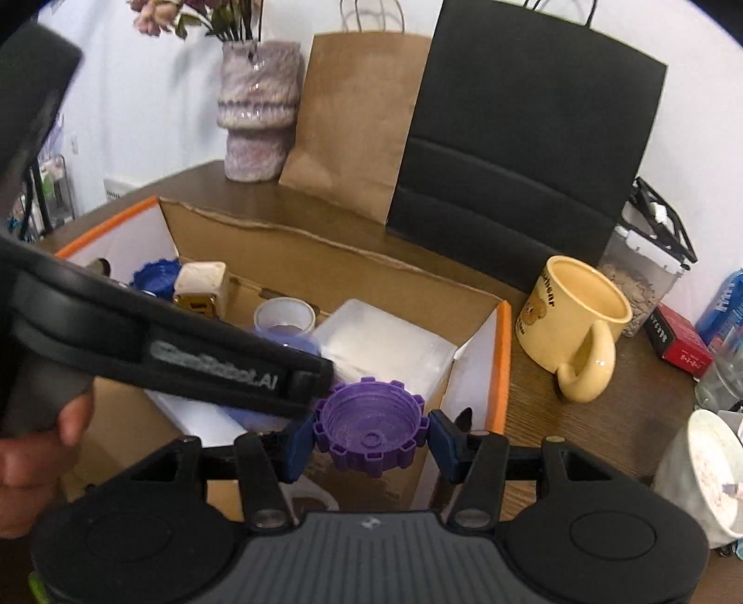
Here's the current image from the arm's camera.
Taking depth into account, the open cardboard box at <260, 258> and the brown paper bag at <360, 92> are 28.5 centimetres apart.
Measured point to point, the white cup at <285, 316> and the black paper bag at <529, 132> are 29.5 centimetres apart.
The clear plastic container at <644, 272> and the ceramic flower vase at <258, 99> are 55.1 centimetres apart.
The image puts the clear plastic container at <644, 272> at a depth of 29.6 centimetres.
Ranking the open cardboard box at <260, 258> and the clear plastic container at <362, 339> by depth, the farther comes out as the open cardboard box.
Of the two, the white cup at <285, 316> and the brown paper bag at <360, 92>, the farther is the brown paper bag.
